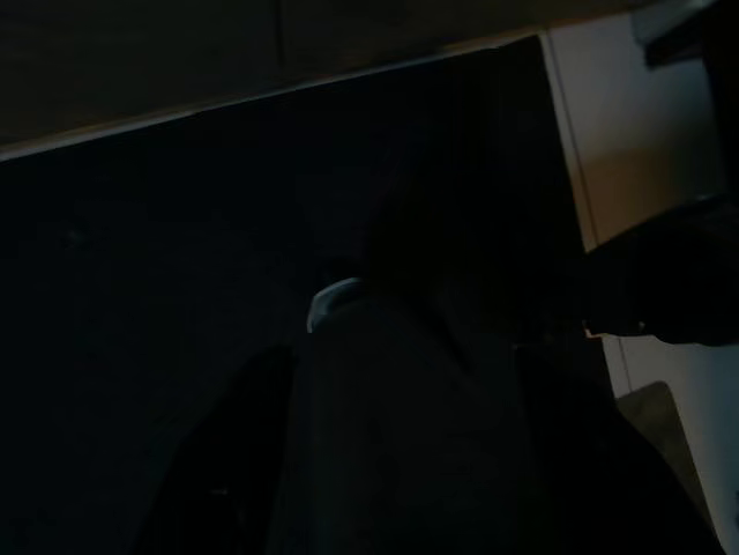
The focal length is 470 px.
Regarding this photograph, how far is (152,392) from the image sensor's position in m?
0.612

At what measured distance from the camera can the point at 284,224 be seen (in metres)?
0.622

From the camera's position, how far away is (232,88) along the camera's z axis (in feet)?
1.994

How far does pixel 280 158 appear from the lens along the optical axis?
0.611m

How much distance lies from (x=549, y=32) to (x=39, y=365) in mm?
815

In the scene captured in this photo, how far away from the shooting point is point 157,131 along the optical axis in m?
0.597

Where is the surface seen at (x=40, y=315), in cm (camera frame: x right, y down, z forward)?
(-42.0, 4.8, 59.5)

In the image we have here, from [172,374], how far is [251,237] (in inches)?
8.11

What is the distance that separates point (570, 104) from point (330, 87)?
350 mm

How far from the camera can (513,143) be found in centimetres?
65.4

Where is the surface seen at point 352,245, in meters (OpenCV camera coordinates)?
(-0.026, -0.043, 0.632)

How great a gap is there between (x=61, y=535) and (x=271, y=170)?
0.543 m

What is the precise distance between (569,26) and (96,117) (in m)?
0.650

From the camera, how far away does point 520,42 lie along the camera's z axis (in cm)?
65.1

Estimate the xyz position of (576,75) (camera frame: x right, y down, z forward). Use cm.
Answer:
(30.3, -29.8, 69.0)

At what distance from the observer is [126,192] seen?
0.592 m

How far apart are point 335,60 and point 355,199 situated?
0.580 ft

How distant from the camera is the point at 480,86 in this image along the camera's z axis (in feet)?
2.122
